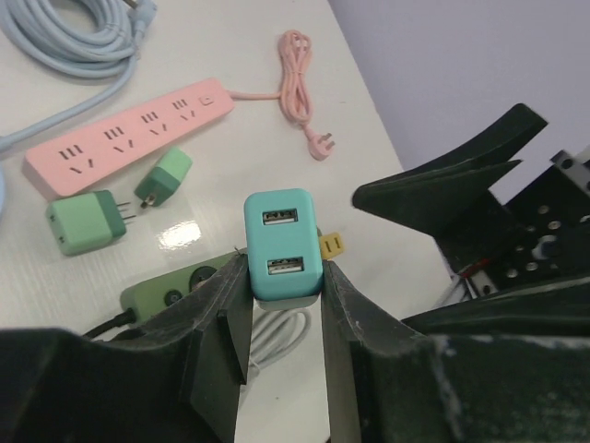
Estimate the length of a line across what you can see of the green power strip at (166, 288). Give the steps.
Physical size ≈ 11.3 cm
Edge pixels: (124, 310), (235, 254)
Apparent size = √((235 - 124)² + (310 - 254)²) = 124 px
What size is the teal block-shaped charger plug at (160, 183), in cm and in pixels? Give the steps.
Physical size ≈ 6.3 cm
Edge pixels: (141, 206), (185, 154)
Apparent size = √((185 - 141)² + (206 - 154)²) = 68 px
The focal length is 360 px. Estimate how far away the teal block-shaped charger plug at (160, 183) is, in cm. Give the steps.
Depth = focal length × physical size / apparent size = 360 × 6.3 / 68 = 33.4 cm
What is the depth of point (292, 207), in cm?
13.2
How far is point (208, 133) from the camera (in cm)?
42.3
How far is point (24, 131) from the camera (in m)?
0.277
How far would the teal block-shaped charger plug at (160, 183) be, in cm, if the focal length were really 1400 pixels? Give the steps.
Depth = focal length × physical size / apparent size = 1400 × 6.3 / 68 = 129.7 cm
